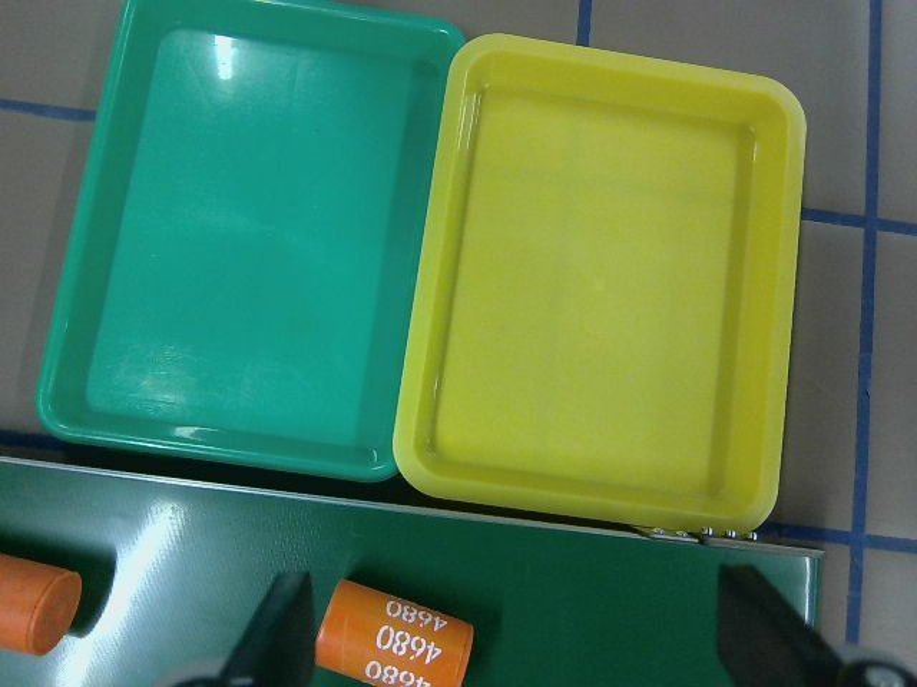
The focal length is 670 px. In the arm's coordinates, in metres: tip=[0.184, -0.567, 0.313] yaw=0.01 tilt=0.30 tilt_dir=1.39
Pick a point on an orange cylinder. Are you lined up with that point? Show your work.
Orange cylinder: at (39, 594)
Spot straight below the gripper: (461, 515)
Gap right in the picture ~ -0.229 m
Gap up in the picture ~ -0.035 m
Picture right, in the arm's axes = (cos(yaw), sin(yaw)) = (cos(0.01), sin(0.01)) = (1.000, 0.010)
Picture up, in the arm's axes = (-sin(yaw), cos(yaw)) = (-0.010, 1.000)
Move = gap right * picture right + gap up * picture up = -0.229 * (1.000, 0.010) + (-0.035) * (-0.010, 1.000) = (-0.229, -0.037) m
Target = tip + move = (0.184, -0.567) + (-0.229, -0.037) = (-0.045, -0.604) m
Distance to move = sqrt((-0.229)**2 + (-0.037)**2) = 0.232 m
Lined up (within 0.02 m)? 0.232 >= 0.02, so no
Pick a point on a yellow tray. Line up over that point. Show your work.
Yellow tray: at (603, 315)
Spot straight below the gripper: (461, 515)
Gap right in the picture ~ 0.109 m
Gap up in the picture ~ 0.135 m
Picture right, in the arm's axes = (cos(yaw), sin(yaw)) = (cos(0.01), sin(0.01)) = (1.000, 0.010)
Picture up, in the arm's axes = (-sin(yaw), cos(yaw)) = (-0.010, 1.000)
Move = gap right * picture right + gap up * picture up = 0.109 * (1.000, 0.010) + 0.135 * (-0.010, 1.000) = (0.108, 0.136) m
Target = tip + move = (0.184, -0.567) + (0.108, 0.136) = (0.292, -0.431) m
Distance to move = sqrt(0.108**2 + 0.136**2) = 0.174 m
Lined up to begin with (within 0.02 m)? 0.174 >= 0.02, so no
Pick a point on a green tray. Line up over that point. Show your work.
Green tray: at (234, 311)
Spot straight below the gripper: (461, 515)
Gap right in the picture ~ -0.156 m
Gap up in the picture ~ 0.142 m
Picture right, in the arm's axes = (cos(yaw), sin(yaw)) = (cos(0.01), sin(0.01)) = (1.000, 0.010)
Picture up, in the arm's axes = (-sin(yaw), cos(yaw)) = (-0.010, 1.000)
Move = gap right * picture right + gap up * picture up = -0.156 * (1.000, 0.010) + 0.142 * (-0.010, 1.000) = (-0.157, 0.140) m
Target = tip + move = (0.184, -0.567) + (-0.157, 0.140) = (0.027, -0.427) m
Distance to move = sqrt((-0.157)**2 + 0.140**2) = 0.210 m
Lined up to begin with (within 0.02 m)? 0.210 >= 0.02, so no
